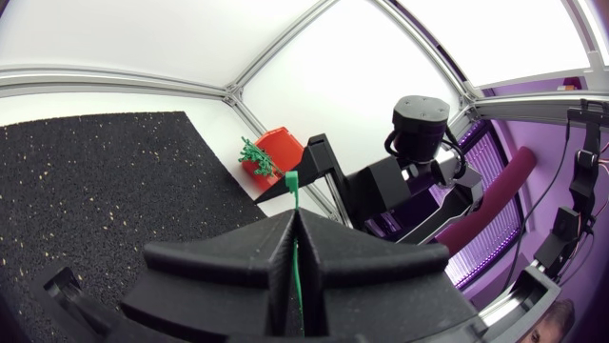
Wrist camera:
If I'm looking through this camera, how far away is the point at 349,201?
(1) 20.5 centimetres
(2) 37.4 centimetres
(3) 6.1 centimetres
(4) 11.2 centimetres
1
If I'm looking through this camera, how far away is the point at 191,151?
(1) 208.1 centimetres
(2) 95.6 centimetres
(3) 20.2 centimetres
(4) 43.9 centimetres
4
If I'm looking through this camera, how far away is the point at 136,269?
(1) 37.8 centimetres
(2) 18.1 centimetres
2
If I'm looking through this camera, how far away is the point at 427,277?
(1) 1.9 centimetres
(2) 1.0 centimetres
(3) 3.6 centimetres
3
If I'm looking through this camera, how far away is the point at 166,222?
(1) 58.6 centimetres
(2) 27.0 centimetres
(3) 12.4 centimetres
2
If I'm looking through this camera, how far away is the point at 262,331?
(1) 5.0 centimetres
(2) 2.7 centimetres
2
